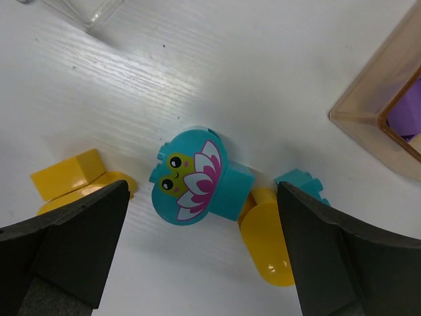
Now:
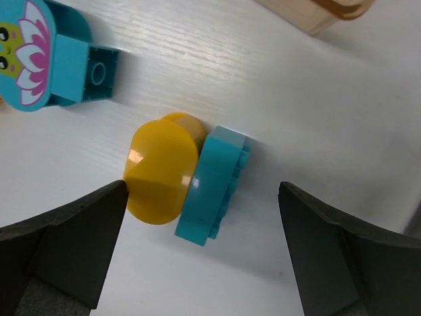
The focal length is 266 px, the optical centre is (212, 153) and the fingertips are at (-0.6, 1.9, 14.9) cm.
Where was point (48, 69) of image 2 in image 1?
[212, 194]
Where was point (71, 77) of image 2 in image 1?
[233, 201]
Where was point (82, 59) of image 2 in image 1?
[246, 189]
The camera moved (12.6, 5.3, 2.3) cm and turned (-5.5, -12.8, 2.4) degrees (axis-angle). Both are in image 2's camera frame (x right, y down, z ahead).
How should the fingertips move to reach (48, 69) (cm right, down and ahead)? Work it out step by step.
Match in image 1: (212, 194)
Lens distortion: small
Corrected for the turn = (212, 194) rotated by (5.5, 12.8, -2.4) degrees = (273, 167)
Parallax in x = 273 - 48 = 225 px
Pixels from centre = 273 - 212 = 61 px
Depth = (focal length * move right - pixels from centre * move ahead) / parallax = (266 * 12.6 - 61 * 2.3) / 225 = (3351.6 - 140.3) / 225 = 3211.3 / 225 = 14.3 cm
Right of the camera = (x - centre x) * depth / focal length = (48 - 212) * 14.3 / 266 = -8.8 cm
Down from the camera = (y - centre y) * depth / focal length = (69 - 153) * 14.3 / 266 = -4.5 cm
Offset = (right, down, depth) - fingertips = (-8.8, -4.5, 14.3) - (-0.6, 1.9, 14.9) = (-8.2, -6.4, -0.6) cm
Is that point where the fingertips would close? no
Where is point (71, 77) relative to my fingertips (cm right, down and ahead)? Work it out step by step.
Match in image 1: (233, 201)
Lens distortion: small
Corrected for the turn = (233, 201) rotated by (5.5, 12.8, -2.4) degrees = (296, 174)
Parallax in x = 296 - 71 = 225 px
Pixels from centre = 296 - 212 = 84 px
Depth = (focal length * move right - pixels from centre * move ahead) / parallax = (266 * 12.6 - 84 * 2.3) / 225 = (3351.6 - 193.2) / 225 = 3158.4 / 225 = 14.0 cm
Right of the camera = (x - centre x) * depth / focal length = (71 - 212) * 14.0 / 266 = -7.4 cm
Down from the camera = (y - centre y) * depth / focal length = (77 - 153) * 14.0 / 266 = -4.0 cm
Offset = (right, down, depth) - fingertips = (-7.4, -4.0, 14.0) - (-0.6, 1.9, 14.9) = (-6.8, -5.9, -0.9) cm
Is that point where the fingertips would close? no
